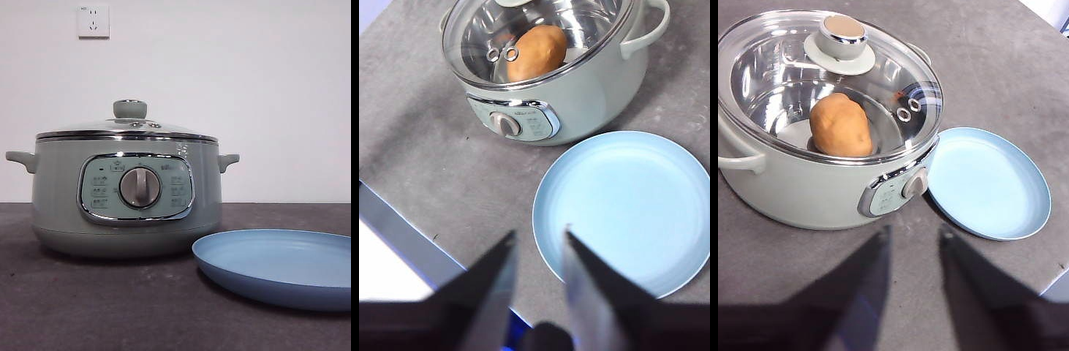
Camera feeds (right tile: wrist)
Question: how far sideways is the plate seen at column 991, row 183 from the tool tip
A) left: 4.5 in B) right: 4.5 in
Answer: B) right: 4.5 in

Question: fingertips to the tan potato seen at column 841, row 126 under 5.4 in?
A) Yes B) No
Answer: B) No

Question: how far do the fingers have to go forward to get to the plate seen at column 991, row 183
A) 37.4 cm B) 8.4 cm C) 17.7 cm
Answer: A) 37.4 cm

